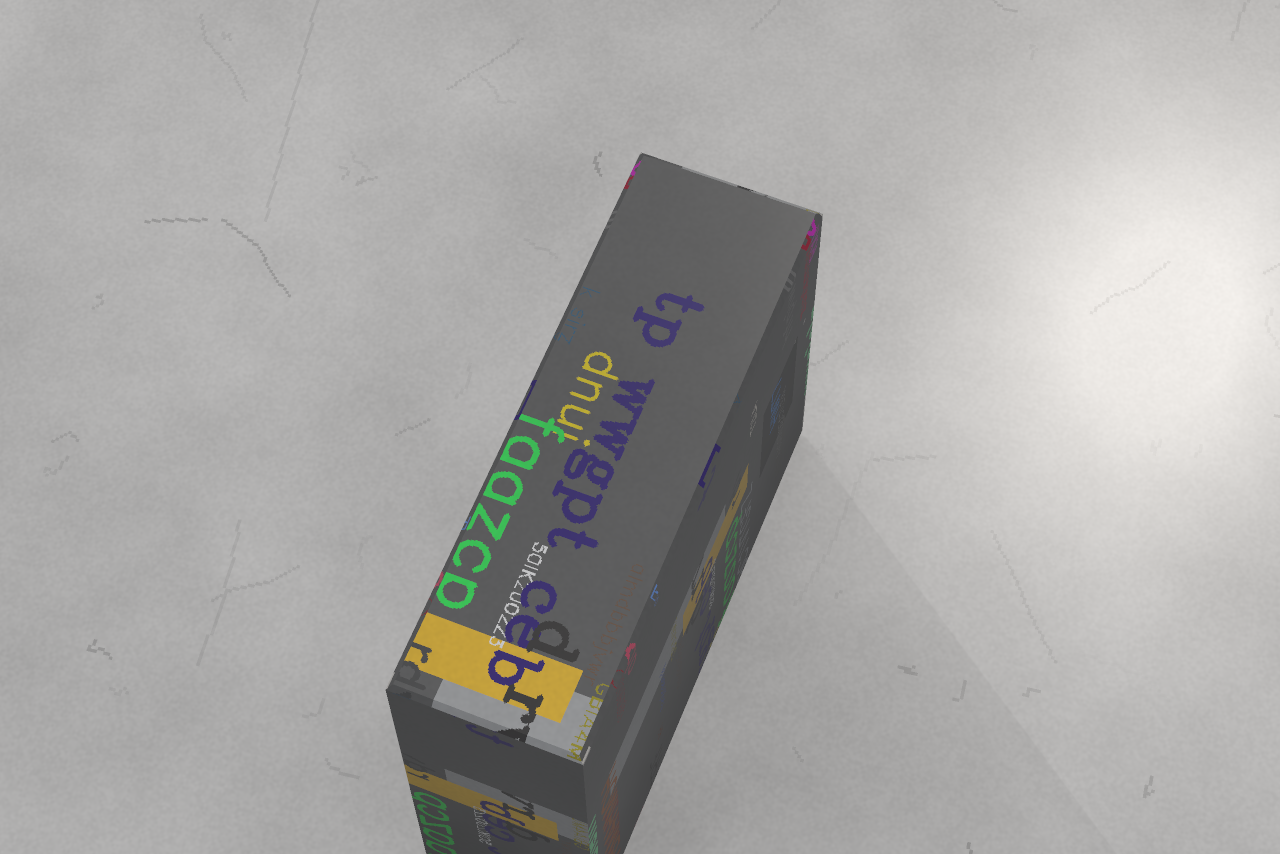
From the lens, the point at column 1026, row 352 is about 0.460 metres away.
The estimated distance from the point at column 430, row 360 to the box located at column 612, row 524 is 0.098 metres.
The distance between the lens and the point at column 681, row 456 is 0.375 metres.
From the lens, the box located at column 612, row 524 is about 0.370 metres away.
